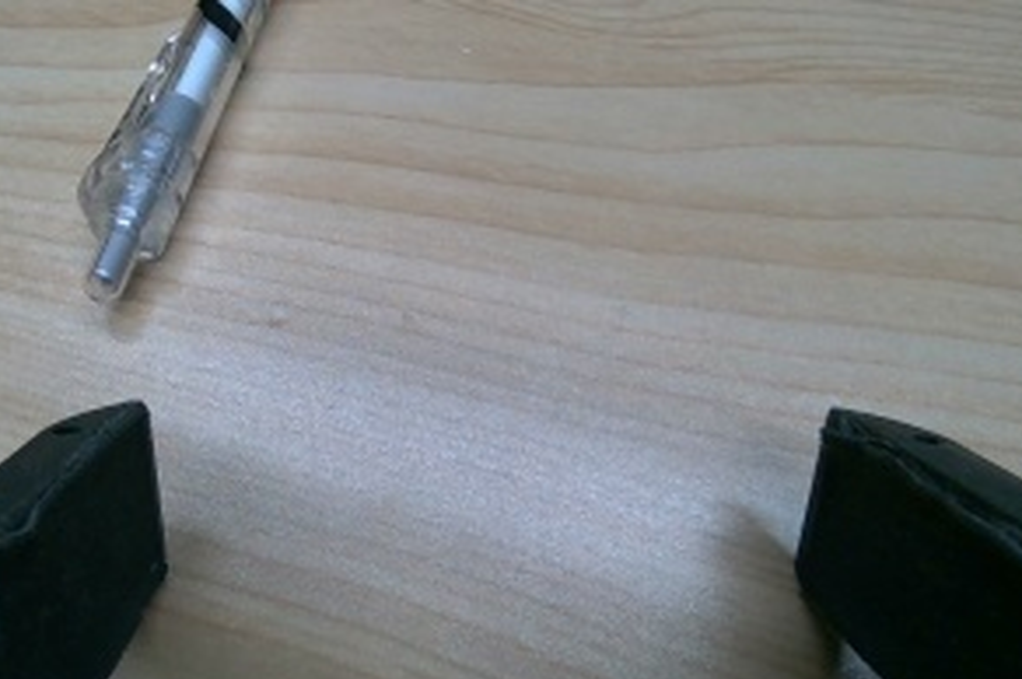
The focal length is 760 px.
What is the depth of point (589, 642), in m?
0.097
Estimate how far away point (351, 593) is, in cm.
9.9
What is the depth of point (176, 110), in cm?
12.6
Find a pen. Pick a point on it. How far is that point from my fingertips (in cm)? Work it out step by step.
Where the fingertips would meet: pixel (475, 464), depth ≈ 11.2 cm
Pen: pixel (141, 173), depth ≈ 11.9 cm
Ahead = object depth − fingertip depth = 11.9 − 11.2 = 0.7 cm
Right of the fingertips ≈ -5.2 cm
Down from the fingertips ≈ -4.5 cm
Straight-line distance = √(ahead² + right² + down²) = √(0.7² + (-5.2)² + (-4.5)²) = 6.9 cm
